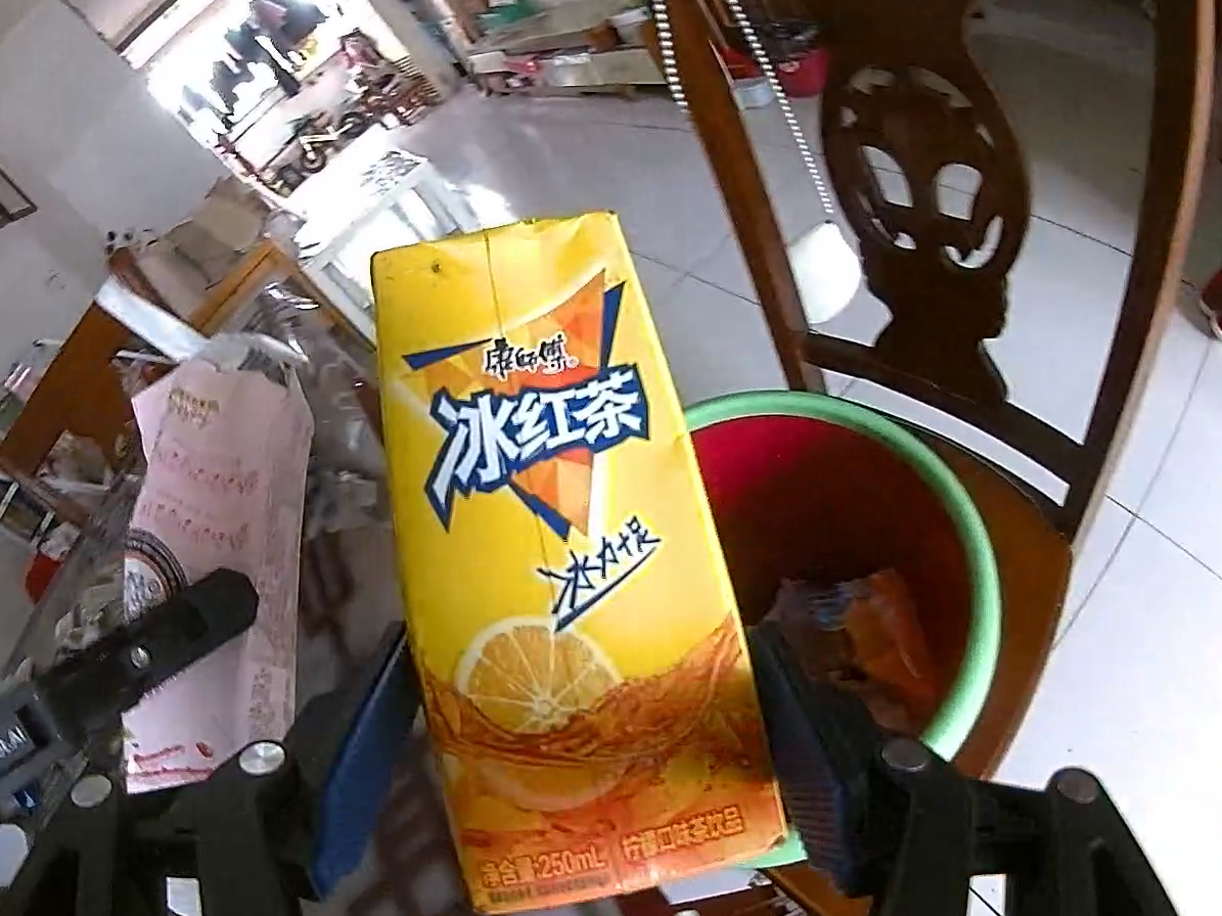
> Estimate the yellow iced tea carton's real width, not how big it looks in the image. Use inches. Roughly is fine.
2 inches
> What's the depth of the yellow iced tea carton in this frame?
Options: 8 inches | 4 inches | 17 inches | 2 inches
4 inches
